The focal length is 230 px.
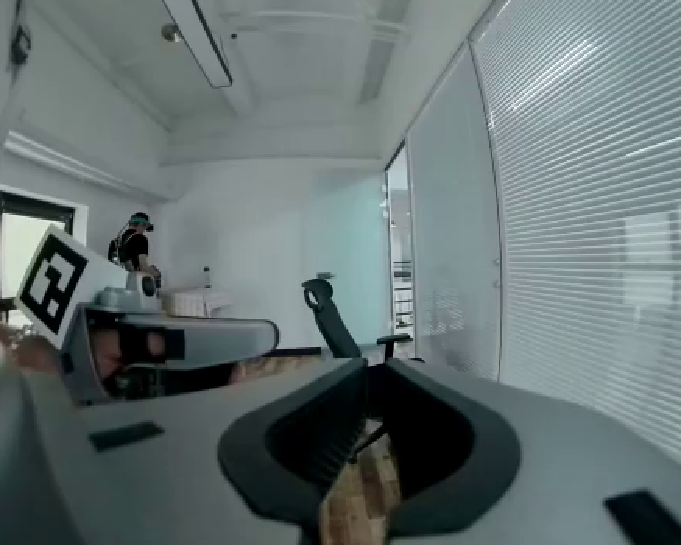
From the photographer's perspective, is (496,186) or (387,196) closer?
(496,186)

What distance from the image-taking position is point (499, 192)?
833 millimetres

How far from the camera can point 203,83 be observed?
230.2 cm

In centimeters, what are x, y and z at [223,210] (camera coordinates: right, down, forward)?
(-157.2, -78.1, 295.6)

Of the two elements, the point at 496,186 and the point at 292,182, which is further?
the point at 292,182

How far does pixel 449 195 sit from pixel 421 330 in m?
1.182

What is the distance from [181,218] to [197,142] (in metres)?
1.110

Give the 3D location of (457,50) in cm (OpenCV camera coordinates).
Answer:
(62.7, -128.2, 88.3)

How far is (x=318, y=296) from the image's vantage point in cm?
133.0

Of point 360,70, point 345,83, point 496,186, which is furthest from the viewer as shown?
point 345,83

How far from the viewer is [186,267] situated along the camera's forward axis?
2999 millimetres

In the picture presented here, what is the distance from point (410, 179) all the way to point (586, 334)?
185.7cm

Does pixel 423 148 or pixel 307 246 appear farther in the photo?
pixel 307 246

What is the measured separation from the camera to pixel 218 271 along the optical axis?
9.874 feet

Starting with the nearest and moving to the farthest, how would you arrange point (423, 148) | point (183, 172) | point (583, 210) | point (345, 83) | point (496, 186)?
1. point (583, 210)
2. point (496, 186)
3. point (423, 148)
4. point (345, 83)
5. point (183, 172)

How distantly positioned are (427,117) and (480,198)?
96.1cm

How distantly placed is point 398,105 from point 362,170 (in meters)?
1.049

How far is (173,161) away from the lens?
2890 millimetres

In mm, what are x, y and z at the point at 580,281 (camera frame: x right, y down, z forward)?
(707, 47, 481)

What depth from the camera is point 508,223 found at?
2.619ft

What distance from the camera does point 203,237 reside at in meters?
2.976

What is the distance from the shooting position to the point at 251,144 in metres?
2.901

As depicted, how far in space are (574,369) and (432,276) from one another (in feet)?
3.906
